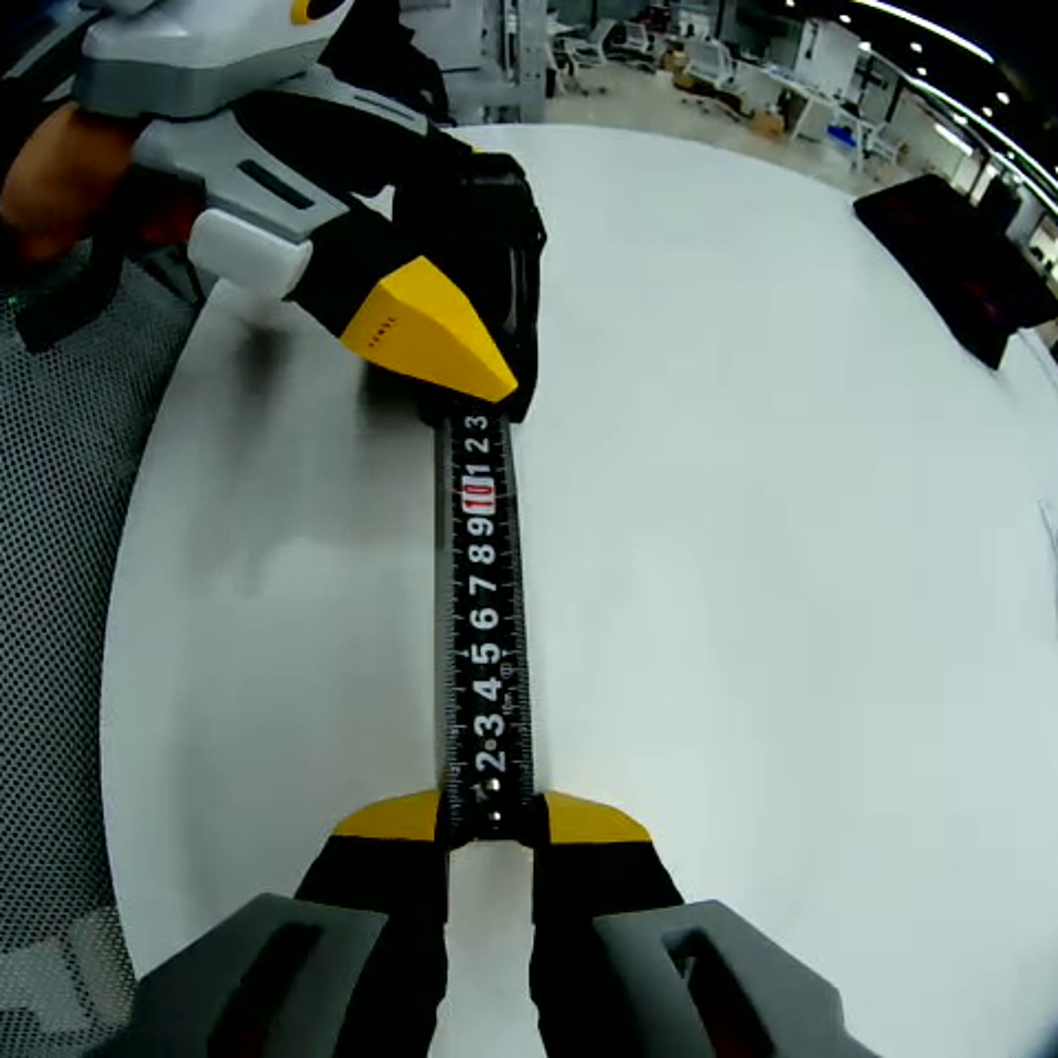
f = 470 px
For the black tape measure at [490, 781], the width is 2.2 cm.
